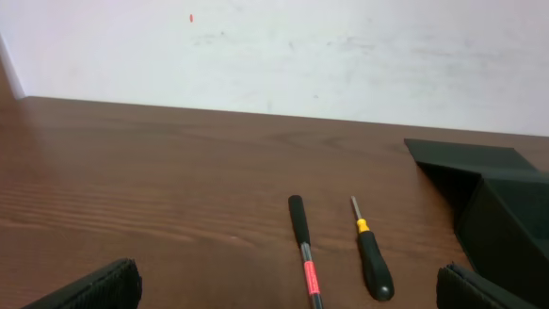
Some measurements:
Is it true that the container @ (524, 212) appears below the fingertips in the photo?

No.

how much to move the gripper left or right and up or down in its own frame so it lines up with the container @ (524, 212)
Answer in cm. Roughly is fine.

It's 25 cm to the right and 11 cm down.

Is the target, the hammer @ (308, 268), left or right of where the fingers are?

Right, that's it.

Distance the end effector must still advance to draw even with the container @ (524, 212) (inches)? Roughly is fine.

It's 8 in.

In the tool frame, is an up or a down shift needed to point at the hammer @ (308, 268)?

In the gripper's own frame, pointing straight at the hammer @ (308, 268) requires the gripper to move down.

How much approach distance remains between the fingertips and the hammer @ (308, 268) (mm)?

143 mm in the pointing direction.

